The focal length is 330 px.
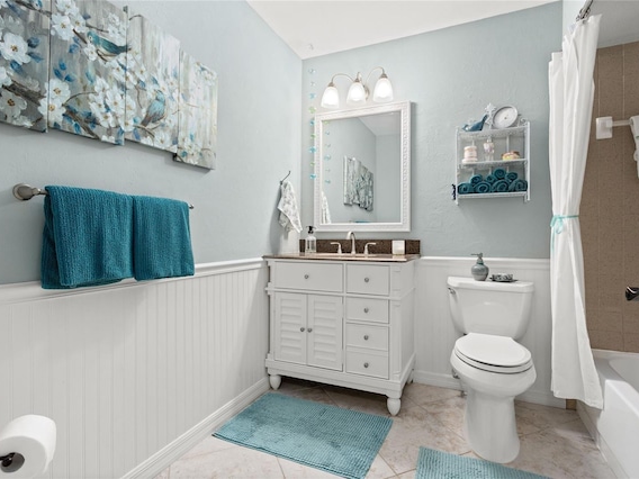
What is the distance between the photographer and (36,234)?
1.15 metres

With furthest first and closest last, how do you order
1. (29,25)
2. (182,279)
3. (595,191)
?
(595,191) > (182,279) > (29,25)

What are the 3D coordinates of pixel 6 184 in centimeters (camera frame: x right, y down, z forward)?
(-97, -17, 107)

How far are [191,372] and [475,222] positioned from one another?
1.99 m

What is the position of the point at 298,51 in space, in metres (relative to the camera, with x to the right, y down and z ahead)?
(-0.17, -1.53, 2.73)

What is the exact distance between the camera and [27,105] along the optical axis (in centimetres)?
108

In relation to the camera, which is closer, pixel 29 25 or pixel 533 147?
pixel 29 25

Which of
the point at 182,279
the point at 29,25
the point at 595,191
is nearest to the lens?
the point at 29,25

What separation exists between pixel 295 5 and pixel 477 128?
1455 mm

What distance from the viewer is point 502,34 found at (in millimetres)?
2234

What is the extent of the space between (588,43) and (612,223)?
41.5 inches

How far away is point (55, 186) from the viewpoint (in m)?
1.14

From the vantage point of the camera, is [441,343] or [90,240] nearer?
[90,240]

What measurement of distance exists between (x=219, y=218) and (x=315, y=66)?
1.68 m

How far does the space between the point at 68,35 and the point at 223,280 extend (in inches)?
49.1

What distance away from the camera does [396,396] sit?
1950 mm

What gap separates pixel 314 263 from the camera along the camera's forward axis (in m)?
2.16

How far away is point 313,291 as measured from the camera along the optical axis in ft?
7.09

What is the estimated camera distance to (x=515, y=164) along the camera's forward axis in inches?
85.6

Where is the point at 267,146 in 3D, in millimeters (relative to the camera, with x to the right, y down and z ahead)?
(-367, -655, 2379)

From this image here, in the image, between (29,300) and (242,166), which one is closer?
(29,300)

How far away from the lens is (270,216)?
243 centimetres

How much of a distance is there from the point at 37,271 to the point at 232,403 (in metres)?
1.27
